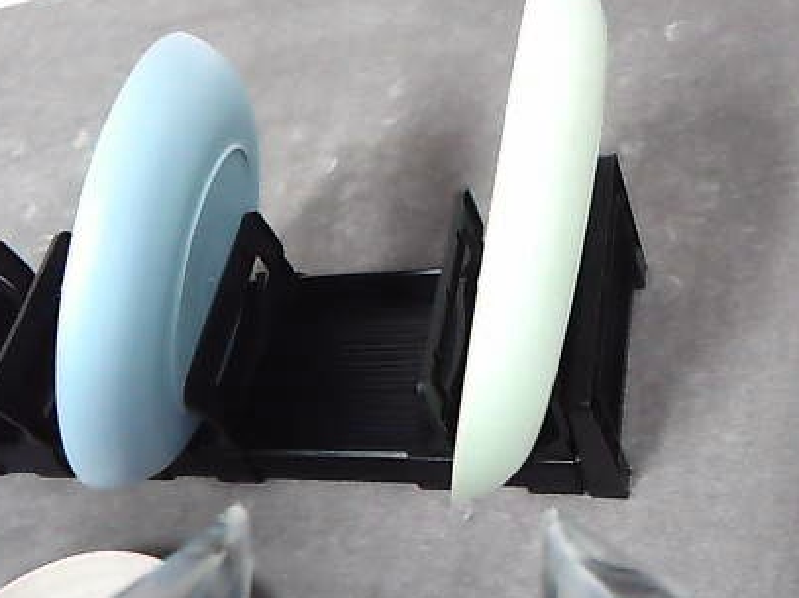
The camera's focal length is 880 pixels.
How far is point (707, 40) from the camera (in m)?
0.476
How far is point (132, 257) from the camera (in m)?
0.301
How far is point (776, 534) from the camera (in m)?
0.333
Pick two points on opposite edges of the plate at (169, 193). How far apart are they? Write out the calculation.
True span ≈ 17.8 cm
Edge pixels: (92, 484), (210, 47)
Apparent span = sqrt((210 - 92)^2 + (484 - 47)^2) = 453 px
